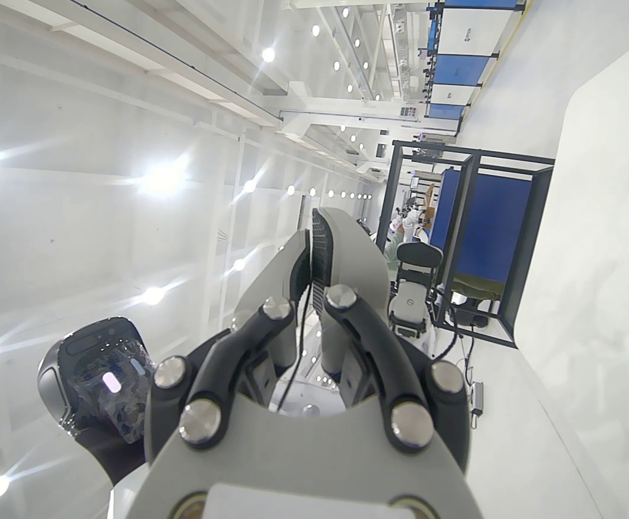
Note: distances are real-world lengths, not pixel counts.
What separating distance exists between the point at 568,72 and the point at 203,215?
13.833ft

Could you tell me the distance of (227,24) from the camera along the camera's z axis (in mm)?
3233

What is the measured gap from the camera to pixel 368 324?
8.5cm

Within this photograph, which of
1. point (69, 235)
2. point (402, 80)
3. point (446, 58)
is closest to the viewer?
point (69, 235)

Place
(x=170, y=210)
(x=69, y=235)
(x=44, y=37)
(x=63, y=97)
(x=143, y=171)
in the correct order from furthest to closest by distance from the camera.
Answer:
(x=170, y=210), (x=143, y=171), (x=69, y=235), (x=63, y=97), (x=44, y=37)

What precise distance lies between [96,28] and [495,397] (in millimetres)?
4452

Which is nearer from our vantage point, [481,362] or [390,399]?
[390,399]

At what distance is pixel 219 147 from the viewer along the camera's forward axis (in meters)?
4.006

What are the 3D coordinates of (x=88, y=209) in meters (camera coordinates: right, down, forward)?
(-2.401, -0.526, 2.784)

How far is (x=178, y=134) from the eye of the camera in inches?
133.90

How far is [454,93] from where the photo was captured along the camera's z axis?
492.6 cm

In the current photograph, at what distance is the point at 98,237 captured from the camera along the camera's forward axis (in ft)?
9.720

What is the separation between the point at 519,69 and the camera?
2955 millimetres

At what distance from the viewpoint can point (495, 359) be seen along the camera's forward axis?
240.5 cm

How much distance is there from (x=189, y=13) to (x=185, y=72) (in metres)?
0.790

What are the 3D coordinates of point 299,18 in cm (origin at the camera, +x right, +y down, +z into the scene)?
(-21.8, -410.0, 427.3)

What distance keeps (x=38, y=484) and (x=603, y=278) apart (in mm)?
5018

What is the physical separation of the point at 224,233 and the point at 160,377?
4.738 m

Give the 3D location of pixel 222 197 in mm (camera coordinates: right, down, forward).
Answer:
(-1385, -974, 4271)

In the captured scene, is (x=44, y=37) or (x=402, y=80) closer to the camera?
(x=44, y=37)

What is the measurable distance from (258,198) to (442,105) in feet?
13.242

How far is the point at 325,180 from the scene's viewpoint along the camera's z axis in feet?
22.472

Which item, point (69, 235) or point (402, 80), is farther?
point (402, 80)
